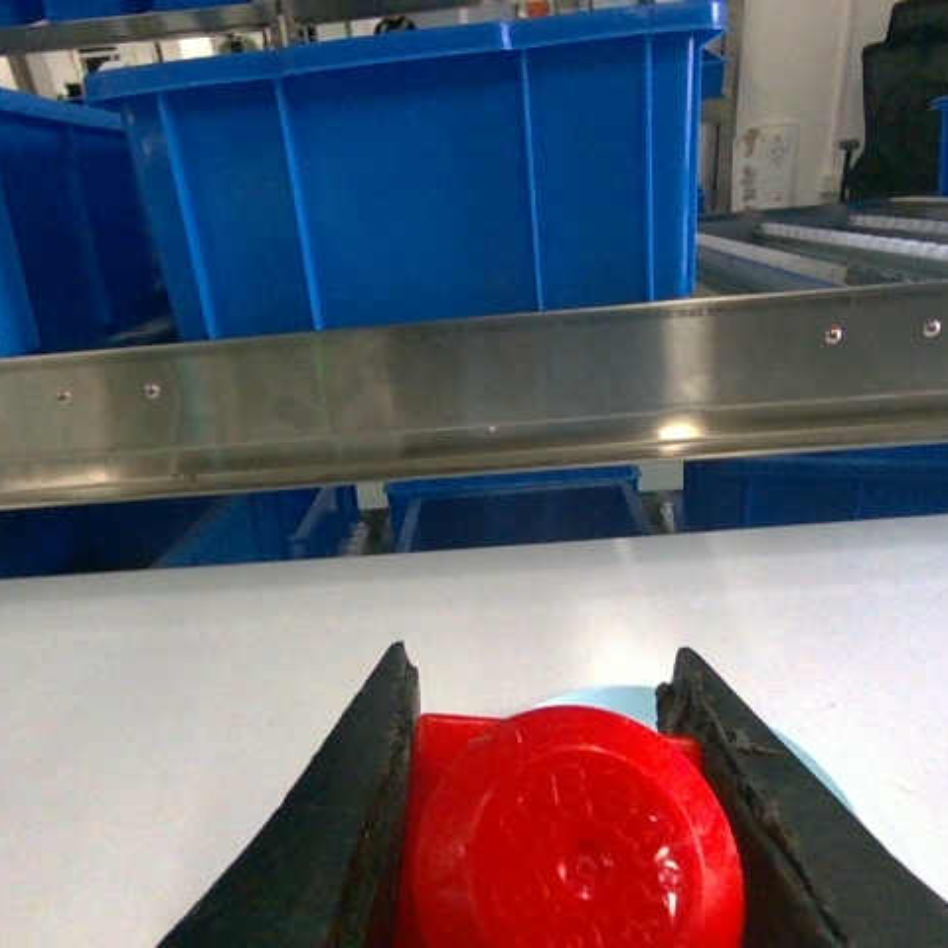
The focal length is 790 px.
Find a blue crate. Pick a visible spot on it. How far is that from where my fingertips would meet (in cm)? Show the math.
Where the fingertips would meet: pixel (539, 666), depth: about 10.1 cm
Blue crate: pixel (476, 168), depth: about 43.2 cm
Ahead = object depth - fingertip depth = 43.2 - 10.1 = 33.1 cm
Right of the fingertips: about -0.5 cm
Down from the fingertips: about -19.8 cm
Total distance = sqrt(ahead^2 + right^2 + down^2) = sqrt(33.1^2 + (-0.5)^2 + (-19.8)^2) = 38.6 cm
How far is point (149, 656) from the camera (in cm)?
50.0
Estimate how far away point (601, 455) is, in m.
0.49
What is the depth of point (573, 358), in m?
0.46
